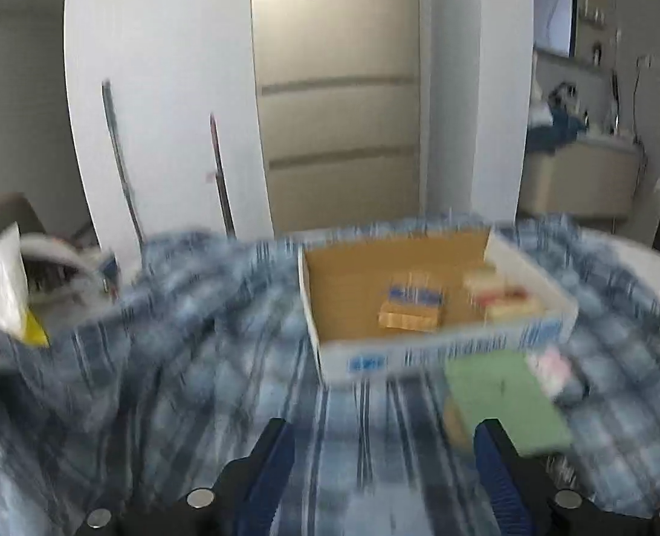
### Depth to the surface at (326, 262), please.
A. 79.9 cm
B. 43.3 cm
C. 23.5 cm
B. 43.3 cm

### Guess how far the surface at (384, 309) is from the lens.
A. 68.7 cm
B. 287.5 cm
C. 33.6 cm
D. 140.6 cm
C. 33.6 cm

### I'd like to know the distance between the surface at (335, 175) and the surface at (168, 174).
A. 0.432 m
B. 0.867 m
B. 0.867 m

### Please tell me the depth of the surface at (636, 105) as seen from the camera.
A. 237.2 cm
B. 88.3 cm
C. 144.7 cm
C. 144.7 cm

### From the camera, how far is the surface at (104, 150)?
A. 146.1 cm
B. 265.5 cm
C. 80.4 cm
A. 146.1 cm

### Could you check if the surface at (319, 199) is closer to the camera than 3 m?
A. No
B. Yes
B. Yes

